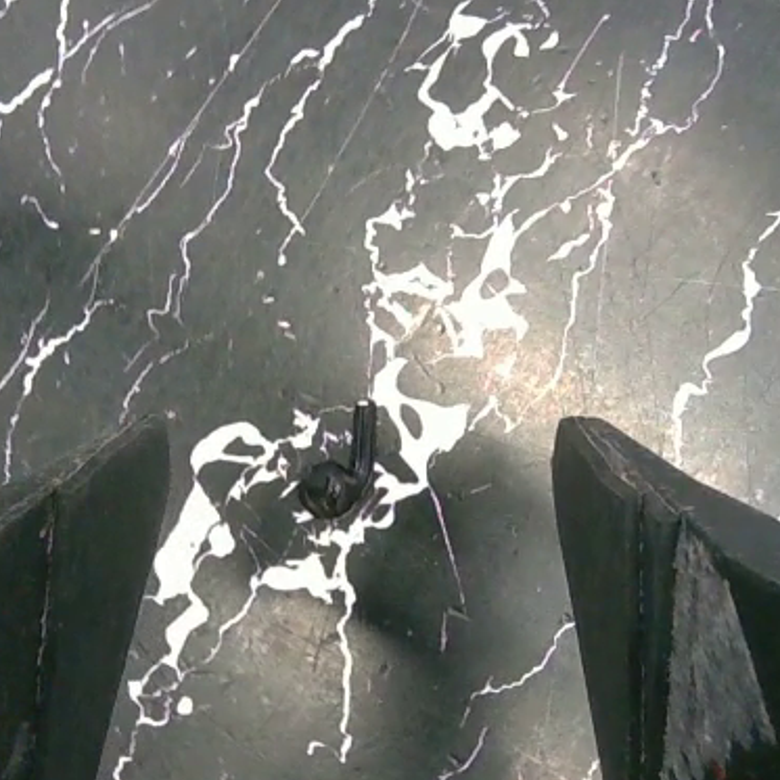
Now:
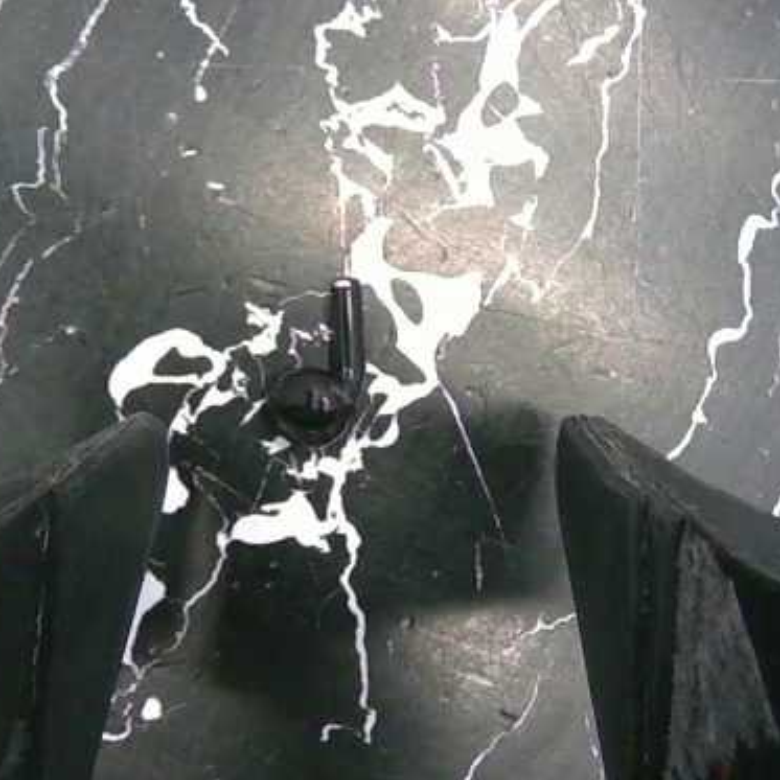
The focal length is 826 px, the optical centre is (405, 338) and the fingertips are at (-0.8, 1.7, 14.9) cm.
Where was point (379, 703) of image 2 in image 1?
[355, 731]
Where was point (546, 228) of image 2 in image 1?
[521, 378]
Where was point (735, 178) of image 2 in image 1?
[673, 353]
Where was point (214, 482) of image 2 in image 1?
[254, 538]
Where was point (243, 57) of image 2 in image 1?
[314, 237]
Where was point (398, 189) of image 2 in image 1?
[413, 338]
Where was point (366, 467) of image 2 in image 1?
[367, 542]
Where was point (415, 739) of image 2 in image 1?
[379, 766]
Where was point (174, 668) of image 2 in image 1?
[206, 676]
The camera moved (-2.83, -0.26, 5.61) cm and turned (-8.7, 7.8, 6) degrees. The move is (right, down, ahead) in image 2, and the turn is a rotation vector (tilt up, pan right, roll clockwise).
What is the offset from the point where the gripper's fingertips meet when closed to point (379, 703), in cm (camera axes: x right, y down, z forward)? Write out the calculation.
In image 1: (355, 731)
Lens distortion: small
With the camera's turn undone = (355, 731) rotated by (8.7, -7.8, -6) degrees = (280, 599)
Disparity in y = 599 - 703 = -104 px
Pixels from centre = 599 - 338 = 261 px
Depth = (focal length × move down - pixels from centre × move ahead) / disparity = (826 × (-0.26) - 261 × 5.61) / (-104) = (-214.76 - 1464.21) / (-104) = -1678.97 / (-104) = 16.1 cm
Right of the camera = (x - centre x) × depth / focal length = (379 - 405) × 16.1 / 826 = -0.5 cm
Down from the camera = (y - centre y) × depth / focal length = (703 - 338) × 16.1 / 826 = 7.1 cm
Offset = (right, down, depth) - fingertips = (-0.5, 7.1, 16.1) - (-0.8, 1.7, 14.9) = (0.3, 5.4, 1.2) cm
Is that point where the fingertips would close? no
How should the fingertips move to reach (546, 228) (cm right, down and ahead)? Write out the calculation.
In image 1: (521, 378)
Lens distortion: small
With the camera's turn undone = (521, 378) rotated by (8.7, -7.8, -6) degrees = (405, 246)
Disparity in x = 405 - 546 = -141 px
Pixels from centre = 405 - 405 = 0 px
Depth = (focal length × move right - pixels from centre × move ahead) / disparity = (826 × (-2.83) - 0 × 5.61) / (-141) = (-2337.58 - 0) / (-141) = -2337.58 / (-141) = 16.6 cm
Right of the camera = (x - centre x) × depth / focal length = (546 - 405) × 16.6 / 826 = 2.8 cm
Down from the camera = (y - centre y) × depth / focal length = (228 - 338) × 16.6 / 826 = -2.2 cm
Offset = (right, down, depth) - fingertips = (2.8, -2.2, 16.6) - (-0.8, 1.7, 14.9) = (3.6, -3.9, 1.7) cm
Is that point where the fingertips would close? no
